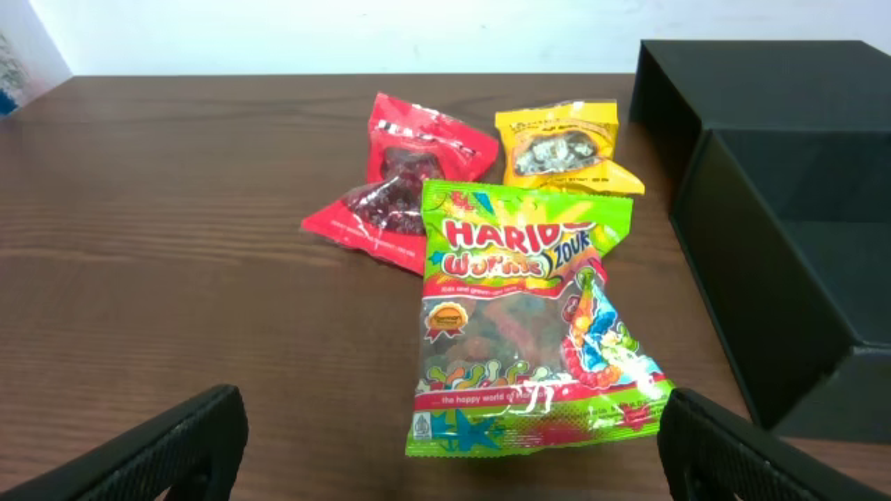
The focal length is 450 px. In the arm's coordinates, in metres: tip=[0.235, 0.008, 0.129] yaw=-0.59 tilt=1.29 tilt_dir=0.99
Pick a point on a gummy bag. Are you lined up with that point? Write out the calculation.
Gummy bag: at (428, 146)
Spot straight below the gripper: below the image
Offset right in the image ≈ -0.019 m
Offset up in the image ≈ 0.273 m
Image right, in the arm's axes = (cos(yaw), sin(yaw)) = (cos(-0.59), sin(-0.59)) = (0.831, -0.556)
Image up, in the arm's axes = (-sin(yaw), cos(yaw)) = (0.556, 0.831)
Move = offset right × image right + offset up × image up = -0.019 × (0.831, -0.556) + 0.273 × (0.556, 0.831) = (0.136, 0.237) m
Goal = tip + move = (0.235, 0.008) + (0.136, 0.237) = (0.371, 0.245) m
Distance to move = √(0.136² + 0.237²) = 0.273 m
Lined up (within 0.02 m)? 0.273 ≥ 0.02, so no
